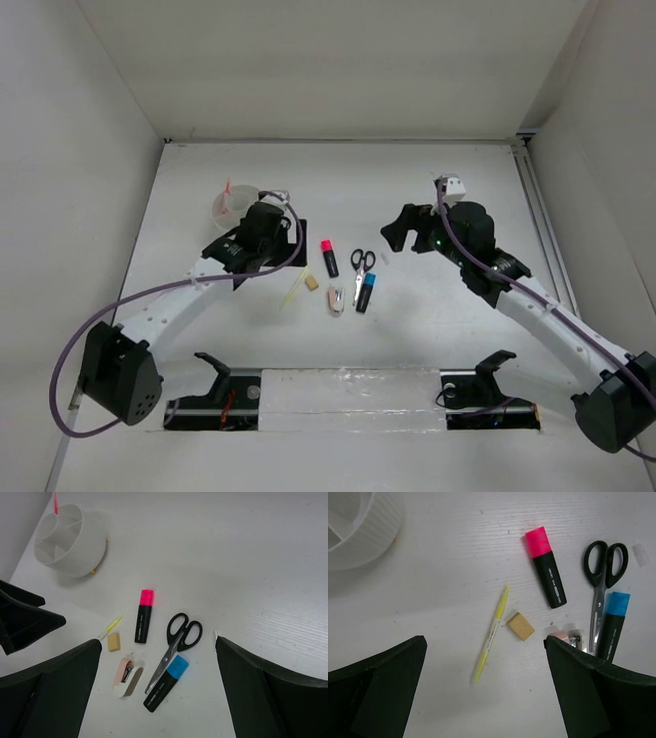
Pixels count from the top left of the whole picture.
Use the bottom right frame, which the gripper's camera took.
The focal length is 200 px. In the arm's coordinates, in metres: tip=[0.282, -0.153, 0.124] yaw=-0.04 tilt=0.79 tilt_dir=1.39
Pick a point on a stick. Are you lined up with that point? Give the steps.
Stick: pixel (491, 634)
Going straight down, the gripper lands at: (476, 620)
Error right in the image ≈ 0.019 m
Error up in the image ≈ -0.019 m
Image right, in the arm's axes = (cos(yaw), sin(yaw)) = (cos(-0.04), sin(-0.04)) = (0.999, -0.040)
Image up, in the arm's axes = (-sin(yaw), cos(yaw)) = (0.040, 0.999)
Move = error right * image right + error up * image up = 0.019 * (0.999, -0.040) + (-0.019) * (0.040, 0.999) = (0.018, -0.020) m
Goal = tip + move = (0.282, -0.153) + (0.018, -0.020) = (0.300, -0.173) m
Distance to move = sqrt(0.018^2 + (-0.020)^2) = 0.027 m
Lined up (within 0.02 m)? 0.027 >= 0.02, so no
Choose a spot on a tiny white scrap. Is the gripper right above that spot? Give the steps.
Tiny white scrap: pixel (639, 554)
Going straight down, the gripper lands at: (476, 620)
Error right in the image ≈ 0.236 m
Error up in the image ≈ 0.091 m
Image right, in the arm's axes = (cos(yaw), sin(yaw)) = (cos(-0.04), sin(-0.04)) = (0.999, -0.040)
Image up, in the arm's axes = (-sin(yaw), cos(yaw)) = (0.040, 0.999)
Move = error right * image right + error up * image up = 0.236 * (0.999, -0.040) + 0.091 * (0.040, 0.999) = (0.239, 0.081) m
Goal = tip + move = (0.282, -0.153) + (0.239, 0.081) = (0.521, -0.072) m
Distance to move = sqrt(0.239^2 + 0.081^2) = 0.252 m
Lined up (within 0.02 m)? 0.252 >= 0.02, so no
